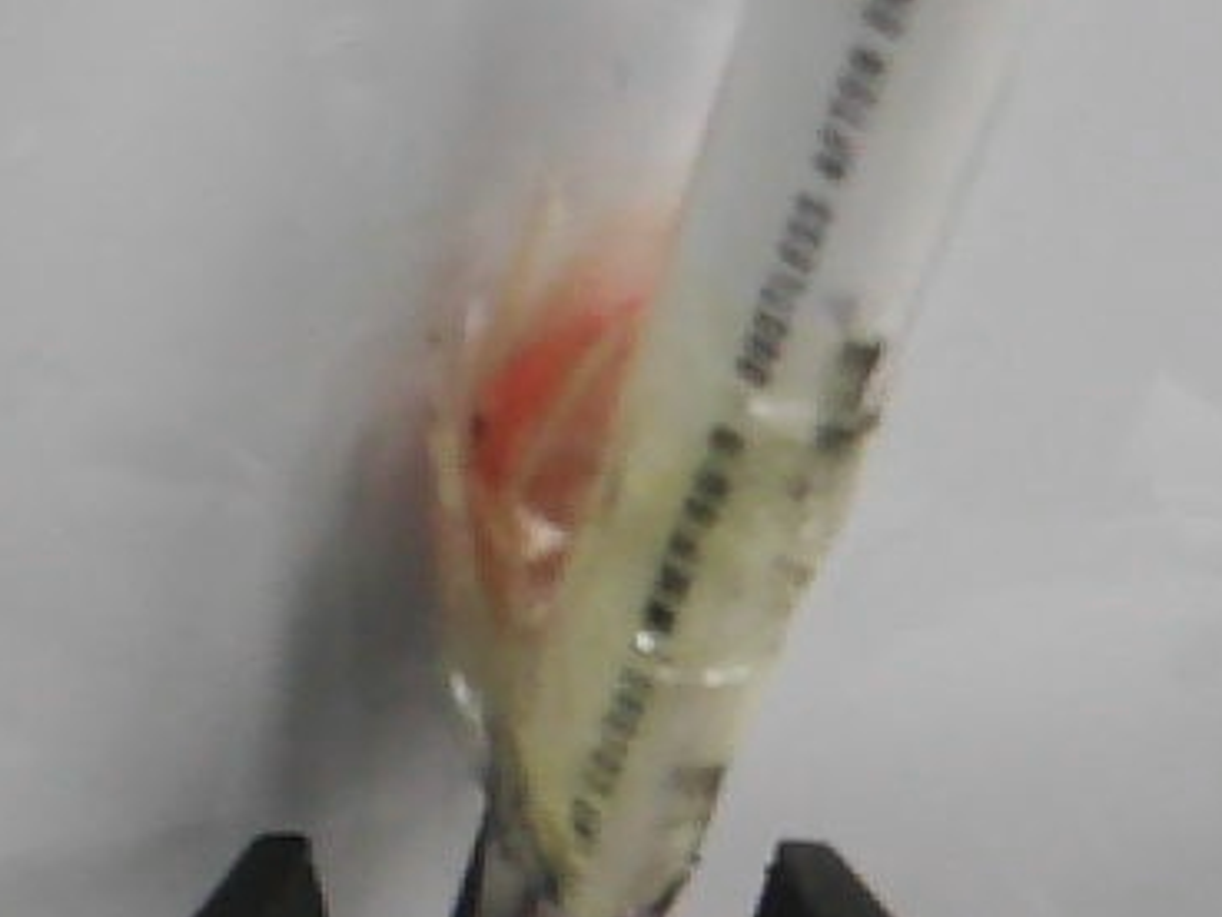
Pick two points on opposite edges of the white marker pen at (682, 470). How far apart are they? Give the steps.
True size ~ 2.6 cm
Endpoints: (464, 386), (833, 528)
Apparent size = sqrt((833 - 464)**2 + (528 - 386)**2) = 395 px
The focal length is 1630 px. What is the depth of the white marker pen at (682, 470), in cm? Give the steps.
Depth = focal length * true size / apparent size = 1630 * 2.6 / 395 = 10.7 cm
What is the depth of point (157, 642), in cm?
11.0
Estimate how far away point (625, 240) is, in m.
0.109
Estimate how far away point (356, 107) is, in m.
0.095
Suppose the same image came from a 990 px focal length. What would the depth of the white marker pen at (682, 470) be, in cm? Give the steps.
Depth = focal length * true size / apparent size = 990 * 2.6 / 395 = 6.5 cm
